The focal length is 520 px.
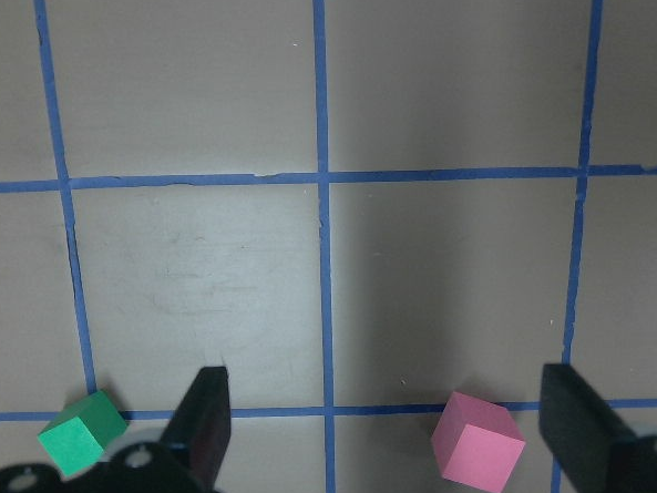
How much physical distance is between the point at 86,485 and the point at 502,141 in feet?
1.433

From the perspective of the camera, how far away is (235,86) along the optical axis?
456 mm

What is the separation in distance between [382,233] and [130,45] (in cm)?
27.4

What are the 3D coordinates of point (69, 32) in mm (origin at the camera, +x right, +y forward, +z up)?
(-221, 449, 182)

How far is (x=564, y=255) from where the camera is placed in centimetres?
48.3

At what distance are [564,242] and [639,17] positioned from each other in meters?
0.203

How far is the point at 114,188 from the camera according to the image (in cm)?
47.9

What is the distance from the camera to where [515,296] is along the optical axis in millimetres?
493

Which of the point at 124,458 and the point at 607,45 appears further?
the point at 607,45

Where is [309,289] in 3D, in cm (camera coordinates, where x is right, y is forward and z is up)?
(-1.8, 49.6, -4.1)

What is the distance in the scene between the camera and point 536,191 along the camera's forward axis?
18.50 inches

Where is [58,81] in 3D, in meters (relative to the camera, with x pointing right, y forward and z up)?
(-0.235, 0.459, 0.144)

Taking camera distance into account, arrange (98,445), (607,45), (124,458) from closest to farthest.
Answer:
(124,458), (607,45), (98,445)

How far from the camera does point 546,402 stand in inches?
5.41

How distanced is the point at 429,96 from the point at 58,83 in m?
0.324

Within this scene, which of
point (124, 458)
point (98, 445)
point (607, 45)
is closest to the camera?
point (124, 458)

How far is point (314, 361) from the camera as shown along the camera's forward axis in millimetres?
513

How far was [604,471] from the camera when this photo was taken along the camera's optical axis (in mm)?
105

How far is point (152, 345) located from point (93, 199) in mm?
149

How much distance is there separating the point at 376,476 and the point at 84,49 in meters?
0.494

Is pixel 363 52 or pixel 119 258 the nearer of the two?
pixel 363 52

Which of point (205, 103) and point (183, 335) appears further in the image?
point (183, 335)

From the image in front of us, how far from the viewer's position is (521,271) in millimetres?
488
